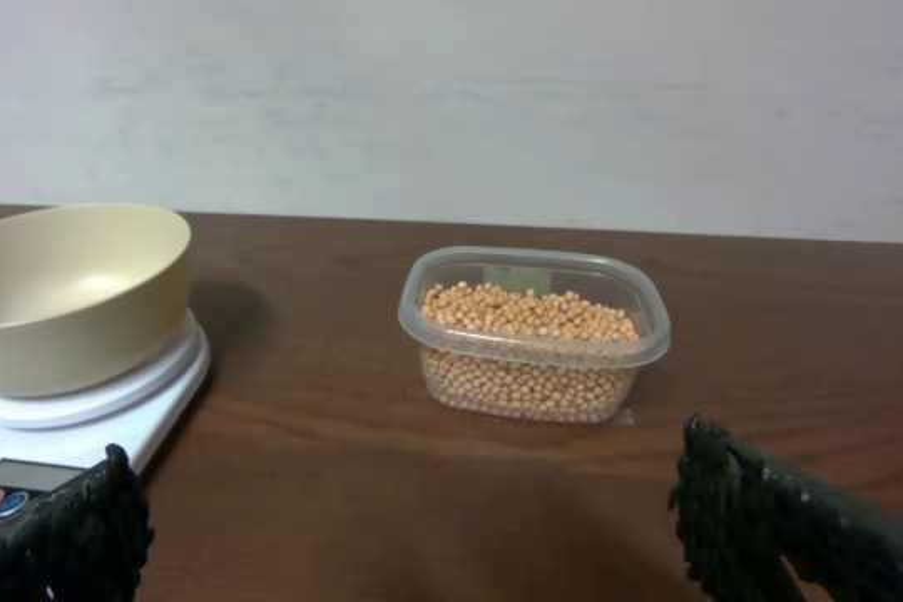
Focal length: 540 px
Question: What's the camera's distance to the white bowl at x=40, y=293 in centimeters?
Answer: 39.2 cm from the camera.

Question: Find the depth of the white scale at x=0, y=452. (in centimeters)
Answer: It's roughly 30.1 cm from the lens.

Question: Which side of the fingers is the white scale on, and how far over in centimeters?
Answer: My estimate is 22.1 cm left.

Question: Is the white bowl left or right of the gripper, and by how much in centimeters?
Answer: About 25.9 cm left, I think.

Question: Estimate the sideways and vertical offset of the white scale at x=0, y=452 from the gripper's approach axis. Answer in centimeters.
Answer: Go 22.1 cm left and 13.2 cm down.

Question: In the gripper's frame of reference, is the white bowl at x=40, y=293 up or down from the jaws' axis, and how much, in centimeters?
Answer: It's 8.8 cm down.

